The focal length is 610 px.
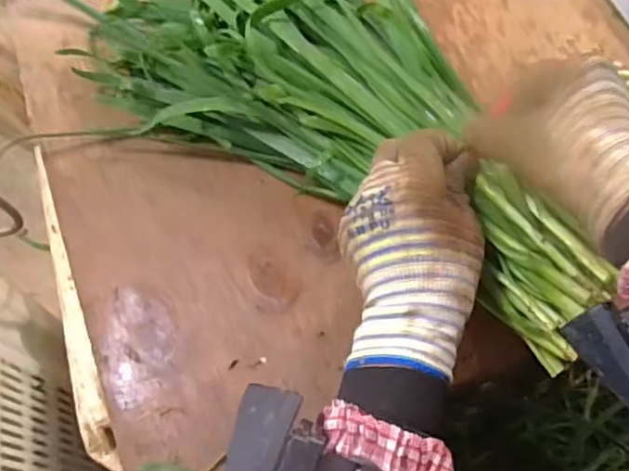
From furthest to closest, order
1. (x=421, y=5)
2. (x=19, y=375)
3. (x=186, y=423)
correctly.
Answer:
(x=19, y=375), (x=421, y=5), (x=186, y=423)

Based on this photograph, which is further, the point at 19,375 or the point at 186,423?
the point at 19,375

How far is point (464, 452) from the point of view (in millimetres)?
696

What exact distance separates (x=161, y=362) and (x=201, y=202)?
128 millimetres

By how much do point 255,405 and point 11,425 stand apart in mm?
378

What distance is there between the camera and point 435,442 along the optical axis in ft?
0.947

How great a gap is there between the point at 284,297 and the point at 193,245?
83mm

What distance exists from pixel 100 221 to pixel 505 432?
0.496 meters

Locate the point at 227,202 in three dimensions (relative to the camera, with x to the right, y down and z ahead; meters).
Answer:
(-0.062, -0.020, 0.493)

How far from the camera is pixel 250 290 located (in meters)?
0.457

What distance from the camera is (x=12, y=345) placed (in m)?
0.633

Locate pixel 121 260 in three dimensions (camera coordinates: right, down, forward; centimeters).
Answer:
(-14.0, 2.4, 48.5)

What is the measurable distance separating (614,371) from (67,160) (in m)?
0.440

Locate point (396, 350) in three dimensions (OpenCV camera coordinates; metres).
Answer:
(0.045, 0.064, 0.317)

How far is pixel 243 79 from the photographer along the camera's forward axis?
1.560 feet

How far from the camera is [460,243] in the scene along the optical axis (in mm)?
336

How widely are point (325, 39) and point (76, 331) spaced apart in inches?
11.02

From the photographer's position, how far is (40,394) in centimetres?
64.3

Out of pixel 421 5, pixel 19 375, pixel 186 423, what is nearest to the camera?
pixel 186 423

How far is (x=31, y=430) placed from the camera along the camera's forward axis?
1.993 ft

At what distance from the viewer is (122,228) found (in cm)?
49.8
